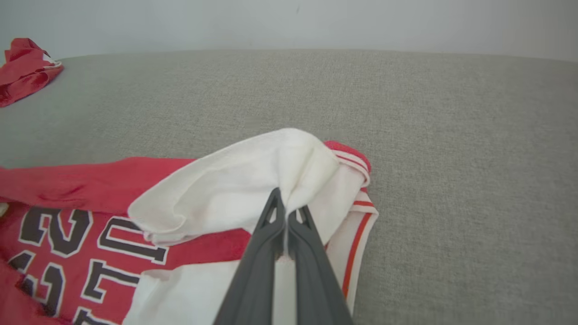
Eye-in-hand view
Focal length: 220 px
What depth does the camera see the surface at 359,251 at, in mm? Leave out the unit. 134
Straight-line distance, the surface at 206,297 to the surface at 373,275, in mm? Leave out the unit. 96
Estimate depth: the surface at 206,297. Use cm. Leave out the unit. 11.6
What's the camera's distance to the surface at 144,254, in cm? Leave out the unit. 14.8
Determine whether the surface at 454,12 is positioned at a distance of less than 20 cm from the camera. No.
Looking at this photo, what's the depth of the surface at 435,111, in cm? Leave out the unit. 19.4
